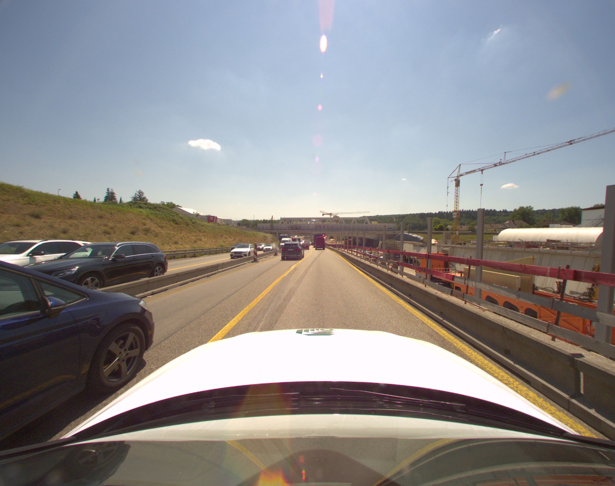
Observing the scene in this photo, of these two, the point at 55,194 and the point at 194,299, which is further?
the point at 55,194

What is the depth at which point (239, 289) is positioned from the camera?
756cm

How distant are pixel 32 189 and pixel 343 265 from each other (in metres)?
28.9

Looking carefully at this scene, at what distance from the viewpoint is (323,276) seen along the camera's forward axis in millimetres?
10295

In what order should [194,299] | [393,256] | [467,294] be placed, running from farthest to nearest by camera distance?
[393,256]
[194,299]
[467,294]

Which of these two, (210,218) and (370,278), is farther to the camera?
(210,218)

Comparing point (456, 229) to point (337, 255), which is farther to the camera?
point (456, 229)

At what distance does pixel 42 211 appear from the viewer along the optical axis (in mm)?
18516

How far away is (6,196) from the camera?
18.4m

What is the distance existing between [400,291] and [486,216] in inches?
341

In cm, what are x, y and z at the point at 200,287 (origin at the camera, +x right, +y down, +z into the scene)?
(-384, 158, 795)

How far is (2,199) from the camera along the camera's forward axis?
58.0 feet

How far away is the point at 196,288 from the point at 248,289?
1934 millimetres

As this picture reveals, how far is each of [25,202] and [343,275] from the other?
87.7ft

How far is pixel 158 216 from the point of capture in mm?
36241

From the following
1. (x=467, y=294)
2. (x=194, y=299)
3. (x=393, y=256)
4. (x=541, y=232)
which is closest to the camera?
(x=467, y=294)

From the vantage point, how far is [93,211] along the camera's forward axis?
82.0 ft

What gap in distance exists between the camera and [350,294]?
661cm

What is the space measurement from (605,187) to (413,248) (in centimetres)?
6270

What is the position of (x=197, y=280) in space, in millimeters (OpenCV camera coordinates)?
(-4645, 1558, 9335)

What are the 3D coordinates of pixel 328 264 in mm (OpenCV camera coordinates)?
(1122, 1546, 15797)

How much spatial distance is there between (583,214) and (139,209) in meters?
112

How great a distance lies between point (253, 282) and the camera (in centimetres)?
877
